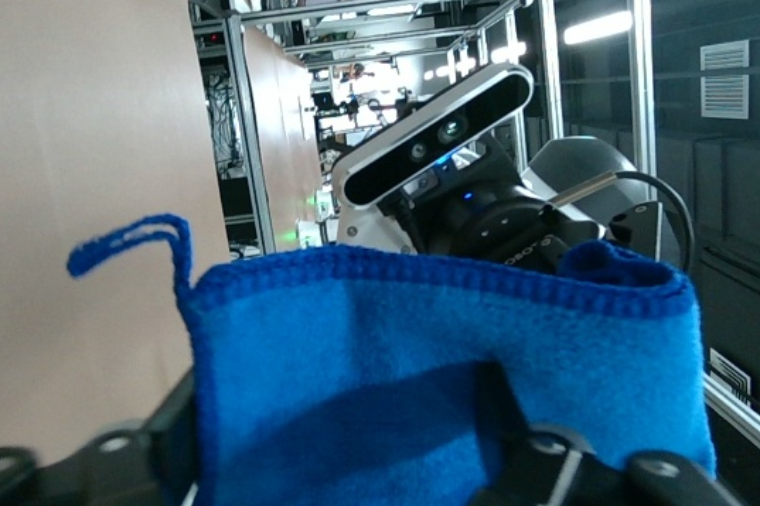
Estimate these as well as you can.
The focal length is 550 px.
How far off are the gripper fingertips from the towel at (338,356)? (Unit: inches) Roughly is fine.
around 1 inch

